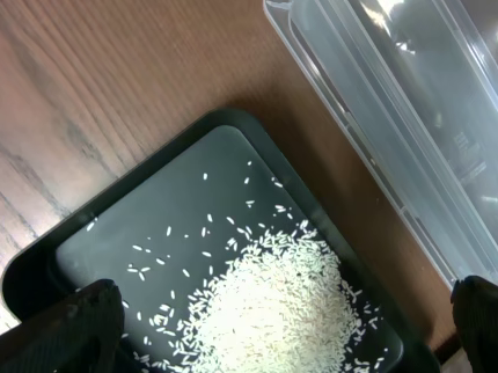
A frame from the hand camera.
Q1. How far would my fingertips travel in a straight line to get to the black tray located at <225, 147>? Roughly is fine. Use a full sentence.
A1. The black tray located at <225, 147> is located 0.19 m from the end effector's fingertips.

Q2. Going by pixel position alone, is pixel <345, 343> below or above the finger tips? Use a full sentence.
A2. In the frame, pixel <345, 343> is below the finger tips.

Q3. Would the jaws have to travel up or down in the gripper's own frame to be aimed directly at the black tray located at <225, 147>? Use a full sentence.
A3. In the tool frame, pointing straight at the black tray located at <225, 147> requires the gripper to move down.

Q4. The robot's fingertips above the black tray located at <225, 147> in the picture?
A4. No.

